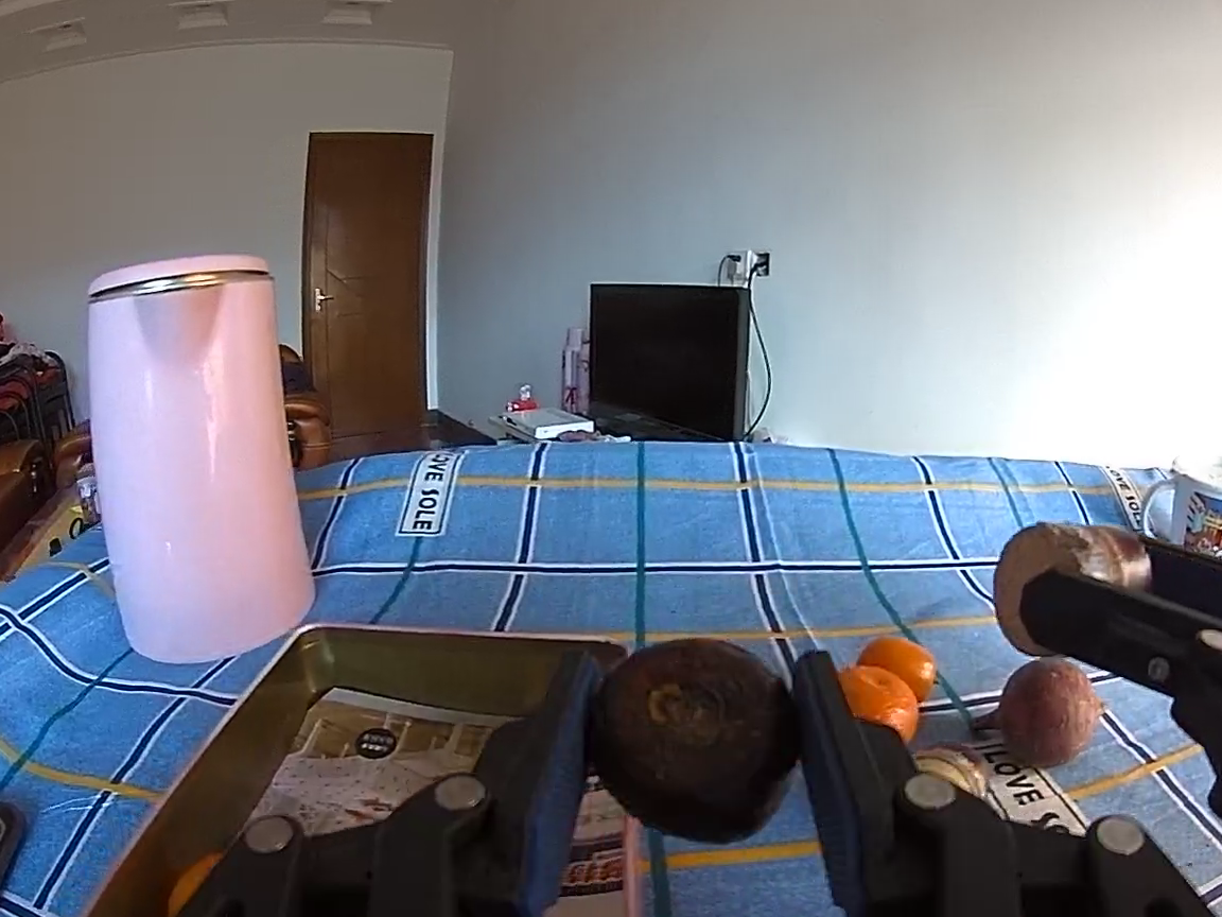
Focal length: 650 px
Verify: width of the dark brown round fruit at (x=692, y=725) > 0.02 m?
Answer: yes
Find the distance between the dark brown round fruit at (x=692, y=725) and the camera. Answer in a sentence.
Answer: From where the picture was taken, the dark brown round fruit at (x=692, y=725) is about 10.5 cm away.
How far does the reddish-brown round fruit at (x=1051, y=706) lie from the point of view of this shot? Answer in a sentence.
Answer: Looking through the camera, the reddish-brown round fruit at (x=1051, y=706) is about 23.3 cm away.
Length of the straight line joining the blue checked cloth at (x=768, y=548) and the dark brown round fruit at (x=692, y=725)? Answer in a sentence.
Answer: Taking depth into account, the blue checked cloth at (x=768, y=548) and the dark brown round fruit at (x=692, y=725) are 34.7 cm apart.
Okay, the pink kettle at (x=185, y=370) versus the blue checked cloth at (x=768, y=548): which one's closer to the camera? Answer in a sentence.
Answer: Comparing the pink kettle at (x=185, y=370) and the blue checked cloth at (x=768, y=548), the smaller distance from the camera belongs to the pink kettle.
